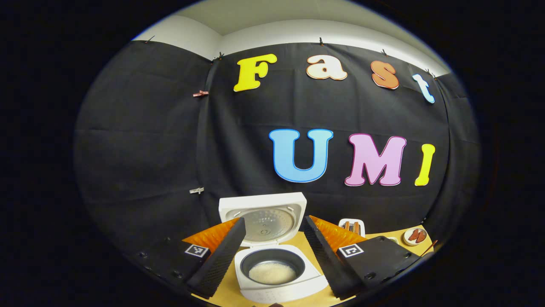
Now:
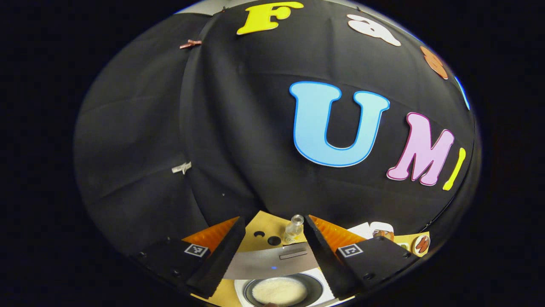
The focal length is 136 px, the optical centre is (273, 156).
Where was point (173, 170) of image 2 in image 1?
[190, 191]
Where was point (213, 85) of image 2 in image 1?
[221, 133]
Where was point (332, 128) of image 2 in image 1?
[297, 157]
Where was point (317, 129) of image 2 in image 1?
[288, 159]
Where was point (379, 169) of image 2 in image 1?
[337, 179]
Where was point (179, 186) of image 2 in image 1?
[194, 203]
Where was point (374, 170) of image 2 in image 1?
[333, 180]
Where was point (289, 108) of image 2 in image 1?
[270, 147]
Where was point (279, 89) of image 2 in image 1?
[263, 135]
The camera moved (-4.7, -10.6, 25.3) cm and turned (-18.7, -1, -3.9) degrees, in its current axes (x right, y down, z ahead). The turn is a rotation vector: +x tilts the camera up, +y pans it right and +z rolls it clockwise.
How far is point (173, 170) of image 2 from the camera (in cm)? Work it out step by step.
In image 1: (190, 191)
Lens distortion: too large to triangulate
Depth ≈ 51.0 cm
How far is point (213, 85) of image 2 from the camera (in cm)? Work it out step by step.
In image 1: (221, 133)
Lens distortion: too large to triangulate
Depth ≈ 43.1 cm
